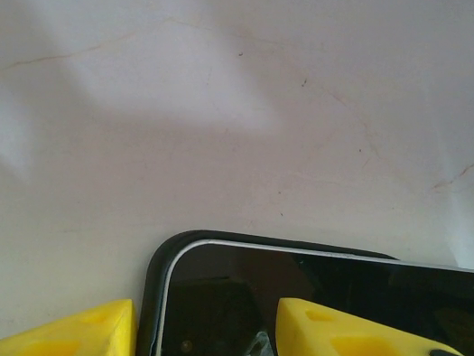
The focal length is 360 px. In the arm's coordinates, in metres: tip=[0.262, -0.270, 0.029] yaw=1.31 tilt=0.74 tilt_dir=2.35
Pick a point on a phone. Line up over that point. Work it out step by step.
Phone: at (363, 303)
Spot straight below the gripper: (193, 311)
Error right in the picture ~ 0.064 m
Error up in the picture ~ -0.003 m
Picture right, in the arm's axes = (cos(yaw), sin(yaw)) = (cos(1.31), sin(1.31)) = (0.258, 0.966)
Picture up, in the arm's axes = (-sin(yaw), cos(yaw)) = (-0.966, 0.258)
Move = error right * picture right + error up * picture up = 0.064 * (0.258, 0.966) + (-0.003) * (-0.966, 0.258) = (0.019, 0.061) m
Goal = tip + move = (0.262, -0.270) + (0.019, 0.061) = (0.281, -0.209) m
Distance to move = sqrt(0.019**2 + 0.061**2) = 0.064 m
Lined up already (within 0.02 m)? 0.064 >= 0.02, so no
